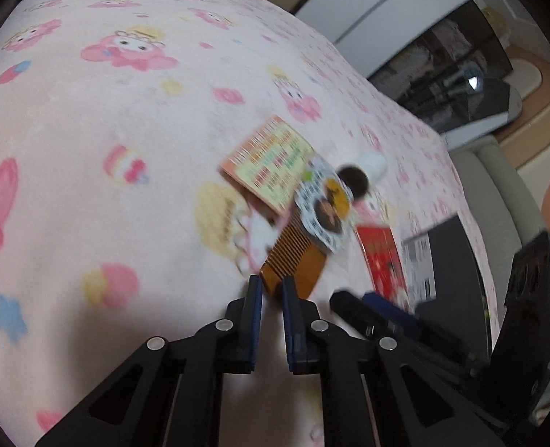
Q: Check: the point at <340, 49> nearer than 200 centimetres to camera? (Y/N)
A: Y.
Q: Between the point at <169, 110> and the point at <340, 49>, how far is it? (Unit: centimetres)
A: 185.4 centimetres.
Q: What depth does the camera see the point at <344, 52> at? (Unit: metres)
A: 1.319 metres.
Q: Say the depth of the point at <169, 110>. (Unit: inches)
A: 4.8 inches.
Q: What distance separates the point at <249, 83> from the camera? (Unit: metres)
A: 0.198 metres.
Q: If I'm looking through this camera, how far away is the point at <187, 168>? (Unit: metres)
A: 0.119 metres.
